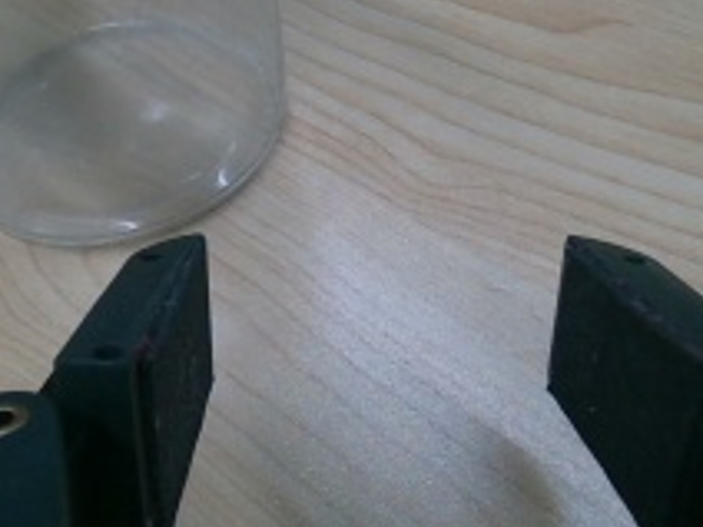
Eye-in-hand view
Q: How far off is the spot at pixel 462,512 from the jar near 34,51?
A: ~9.6cm
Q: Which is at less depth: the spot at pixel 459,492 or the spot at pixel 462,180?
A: The spot at pixel 459,492 is in front.
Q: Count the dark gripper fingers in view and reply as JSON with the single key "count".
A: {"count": 2}
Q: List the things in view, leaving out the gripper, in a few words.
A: clear glass container, light wood-grain surface
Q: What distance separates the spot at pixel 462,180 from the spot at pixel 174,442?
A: I'd say 9.5cm.
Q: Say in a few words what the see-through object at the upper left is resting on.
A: a light wood-grain surface
